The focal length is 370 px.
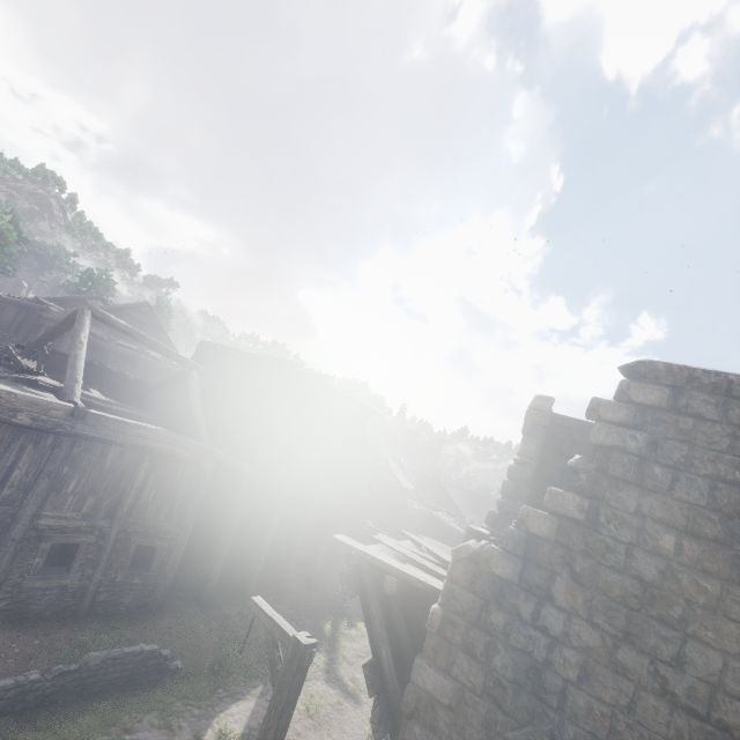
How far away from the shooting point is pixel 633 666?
495cm

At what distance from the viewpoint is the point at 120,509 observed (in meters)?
11.9

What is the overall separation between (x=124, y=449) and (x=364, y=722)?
38.5 feet

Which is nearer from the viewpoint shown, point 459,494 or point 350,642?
point 350,642

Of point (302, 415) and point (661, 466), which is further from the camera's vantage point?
point (302, 415)

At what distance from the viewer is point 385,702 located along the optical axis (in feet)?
21.1

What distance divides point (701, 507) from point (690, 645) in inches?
69.3

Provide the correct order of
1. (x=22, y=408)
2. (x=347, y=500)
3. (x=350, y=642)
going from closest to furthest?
(x=22, y=408) → (x=350, y=642) → (x=347, y=500)

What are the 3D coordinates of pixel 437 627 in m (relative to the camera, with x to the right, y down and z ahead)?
(1.11, 4.22, 6.07)

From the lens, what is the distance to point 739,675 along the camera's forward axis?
4516mm

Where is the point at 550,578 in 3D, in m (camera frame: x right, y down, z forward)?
(2.77, 3.19, 5.66)

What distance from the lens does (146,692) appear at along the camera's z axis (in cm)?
977

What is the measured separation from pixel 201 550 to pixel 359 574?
14.9 m

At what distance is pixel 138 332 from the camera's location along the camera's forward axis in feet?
51.7

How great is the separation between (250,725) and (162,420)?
1148 centimetres

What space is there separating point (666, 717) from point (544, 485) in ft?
21.5

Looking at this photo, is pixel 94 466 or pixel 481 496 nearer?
pixel 94 466

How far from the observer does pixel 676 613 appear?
4.93 m

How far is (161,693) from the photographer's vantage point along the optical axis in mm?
9867

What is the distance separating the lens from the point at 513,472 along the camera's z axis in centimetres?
973

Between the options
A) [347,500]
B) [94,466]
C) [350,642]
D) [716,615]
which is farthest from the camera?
[347,500]

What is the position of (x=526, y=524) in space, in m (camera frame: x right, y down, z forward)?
(2.53, 2.50, 5.98)

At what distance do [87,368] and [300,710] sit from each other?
52.3 ft
